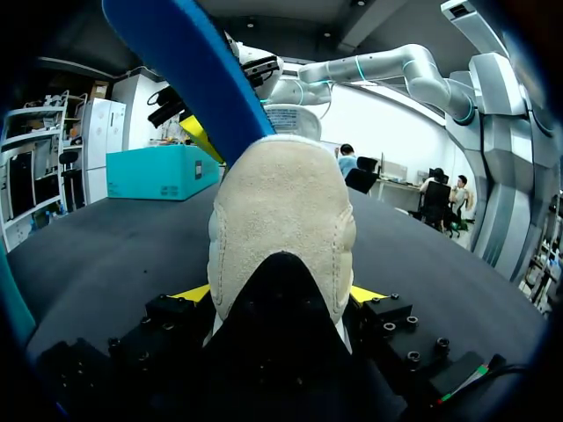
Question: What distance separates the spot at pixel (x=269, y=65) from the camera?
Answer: About 136 mm from the camera.

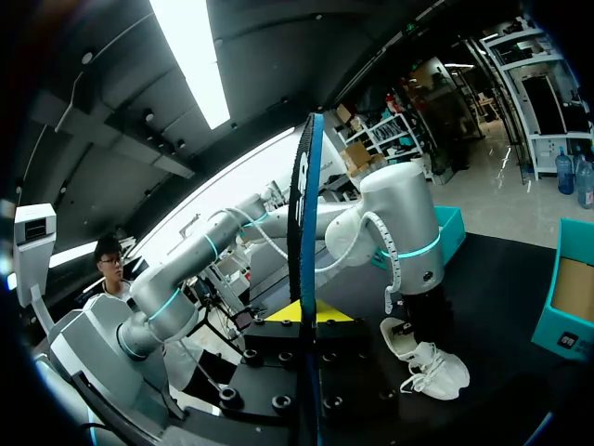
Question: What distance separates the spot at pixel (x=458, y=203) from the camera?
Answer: About 2037 mm from the camera.

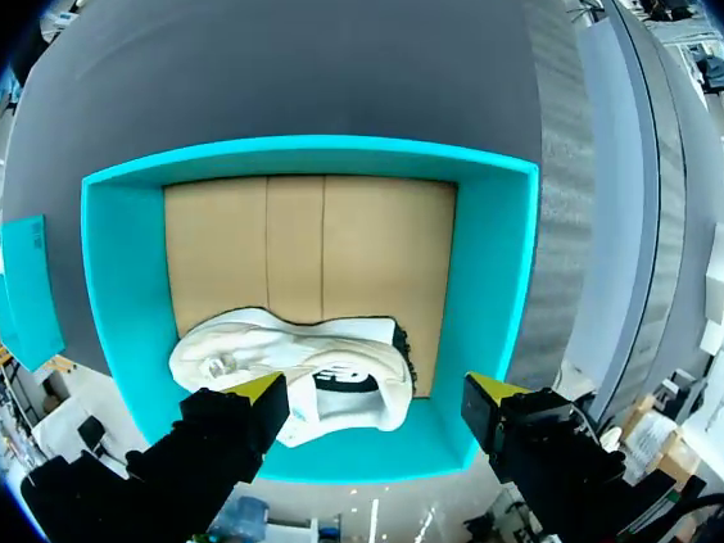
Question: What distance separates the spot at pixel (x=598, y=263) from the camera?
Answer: About 522 mm from the camera.

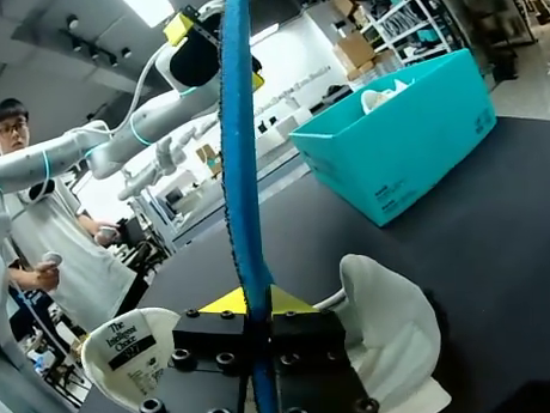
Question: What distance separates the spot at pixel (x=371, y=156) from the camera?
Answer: About 283 mm from the camera.

